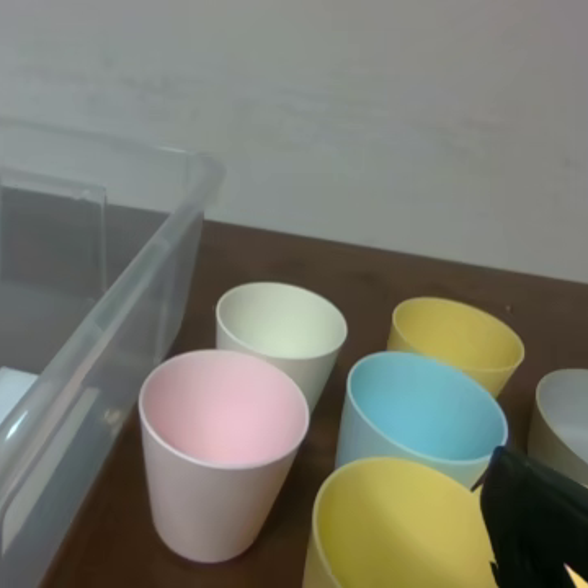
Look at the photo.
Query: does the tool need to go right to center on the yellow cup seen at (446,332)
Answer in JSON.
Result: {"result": true}
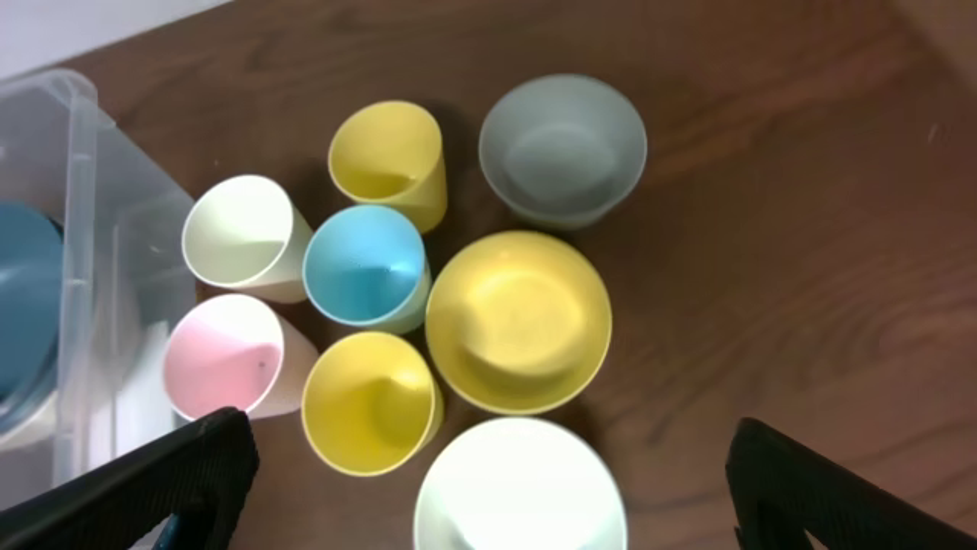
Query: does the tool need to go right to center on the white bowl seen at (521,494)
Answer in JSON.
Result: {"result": true}
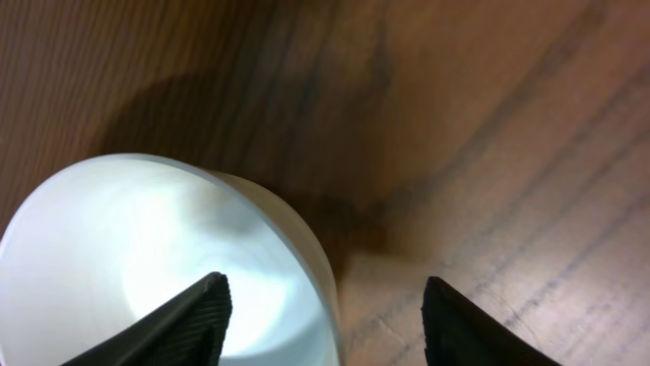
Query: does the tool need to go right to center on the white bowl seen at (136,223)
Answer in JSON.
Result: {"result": false}
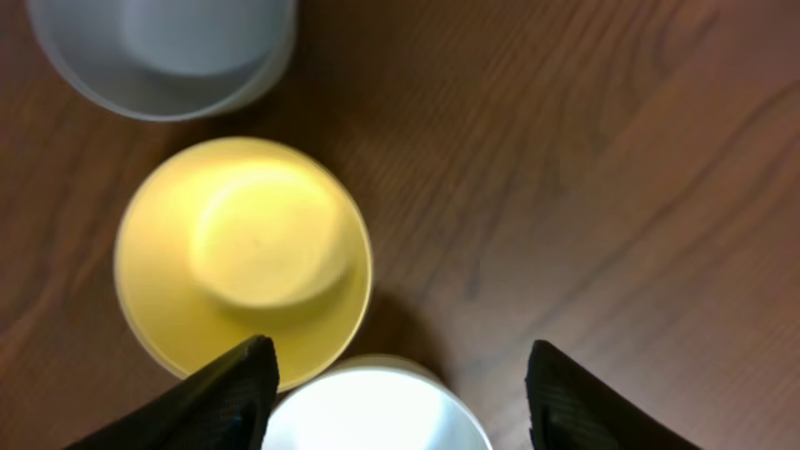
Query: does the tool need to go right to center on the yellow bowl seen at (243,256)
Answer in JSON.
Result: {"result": false}
